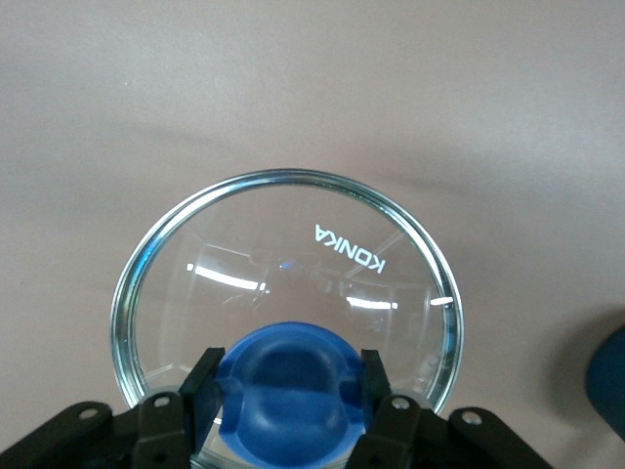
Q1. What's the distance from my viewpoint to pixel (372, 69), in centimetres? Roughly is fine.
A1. About 35 cm.

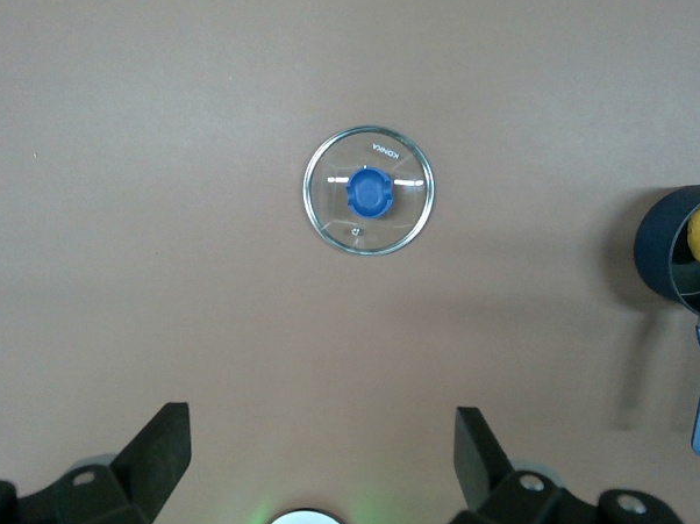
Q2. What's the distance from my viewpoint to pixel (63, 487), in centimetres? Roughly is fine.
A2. About 10 cm.

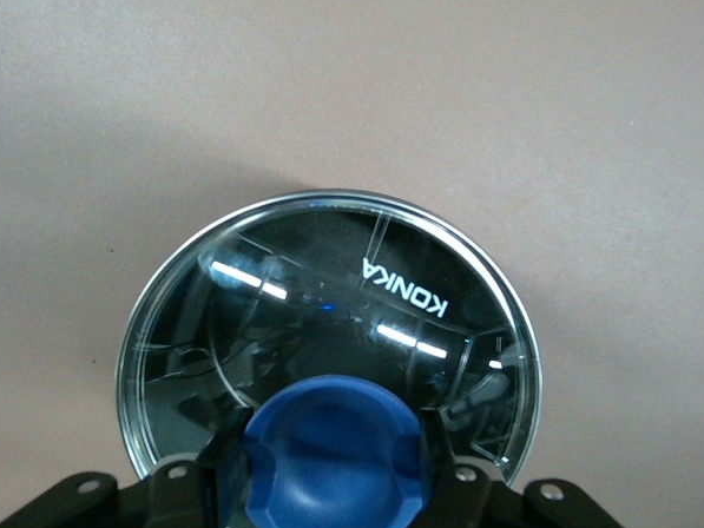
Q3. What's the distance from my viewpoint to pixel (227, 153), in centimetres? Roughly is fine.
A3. About 25 cm.

